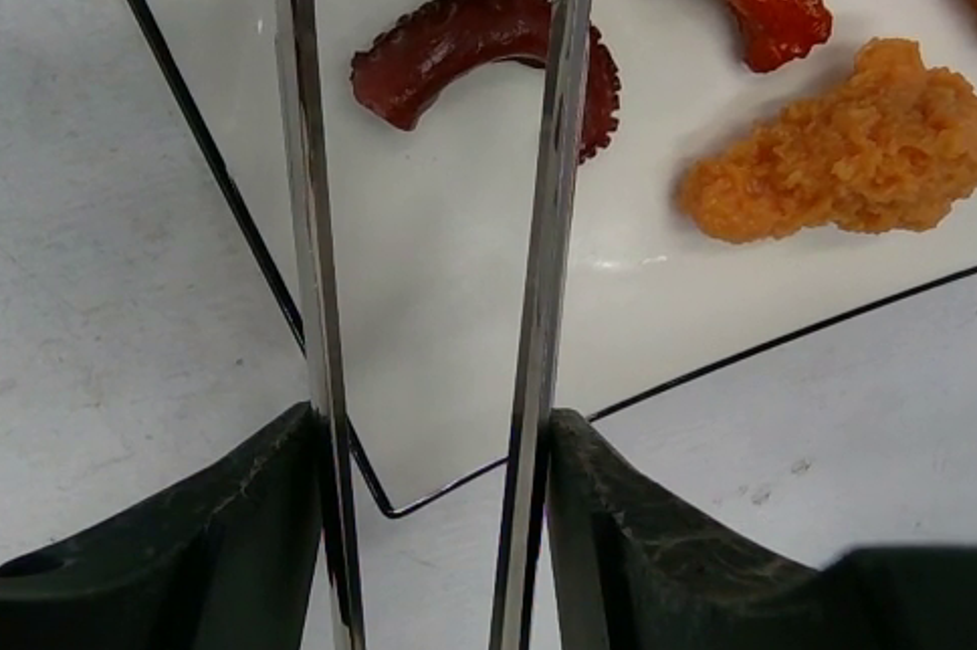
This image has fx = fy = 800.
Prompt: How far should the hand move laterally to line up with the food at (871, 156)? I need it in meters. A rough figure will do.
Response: 0.09 right

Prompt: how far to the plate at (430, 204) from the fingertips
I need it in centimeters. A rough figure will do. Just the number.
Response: 6

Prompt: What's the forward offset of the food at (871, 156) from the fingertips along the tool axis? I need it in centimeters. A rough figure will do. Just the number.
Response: 5

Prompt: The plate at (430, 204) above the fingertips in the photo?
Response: yes

